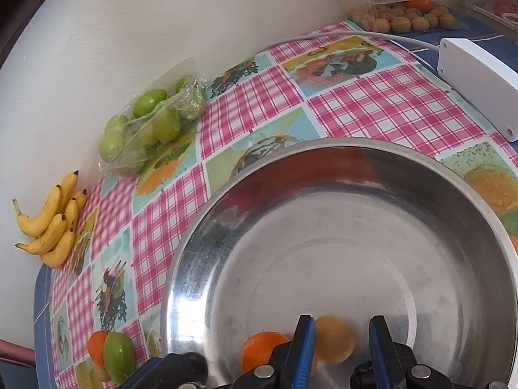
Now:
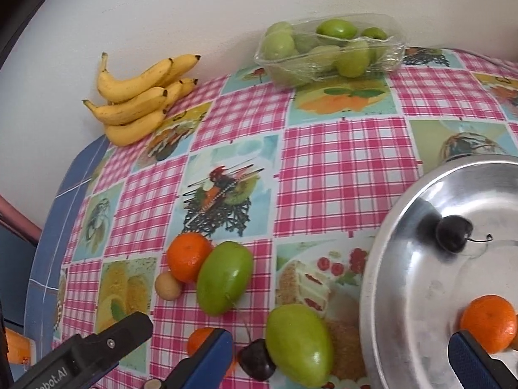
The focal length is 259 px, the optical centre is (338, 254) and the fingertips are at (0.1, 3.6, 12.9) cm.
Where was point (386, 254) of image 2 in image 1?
[173, 314]
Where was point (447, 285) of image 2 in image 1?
[241, 318]
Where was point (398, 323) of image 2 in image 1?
[206, 364]
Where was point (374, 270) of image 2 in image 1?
[166, 331]
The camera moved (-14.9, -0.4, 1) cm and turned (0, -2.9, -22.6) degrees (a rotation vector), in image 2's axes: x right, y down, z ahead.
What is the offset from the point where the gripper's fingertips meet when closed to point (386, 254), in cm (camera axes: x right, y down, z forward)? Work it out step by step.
Same point in image 1: (173, 314)
Lens distortion: too large to triangulate
Depth: about 15.2 cm
Right of the camera = (x - centre x) * depth / focal length = (386 - 338) * 15.2 / 259 = 2.8 cm
Down from the camera = (y - centre y) * depth / focal length = (254 - 254) * 15.2 / 259 = 0.0 cm
Offset = (right, down, depth) - fingertips = (2.8, 0.0, 15.2) - (0.1, 3.6, 12.9) = (2.7, -3.6, 2.3) cm
Between the fingers? no
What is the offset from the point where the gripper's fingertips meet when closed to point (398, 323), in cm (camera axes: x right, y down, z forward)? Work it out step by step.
Same point in image 1: (206, 364)
Lens distortion: too large to triangulate
Depth: about 15.6 cm
Right of the camera: about 3.7 cm
Down from the camera: about 4.3 cm
Offset = (right, down, depth) - fingertips = (3.7, 4.3, 15.6) - (0.1, 3.6, 12.9) = (3.6, 0.7, 2.7) cm
Between the fingers? no
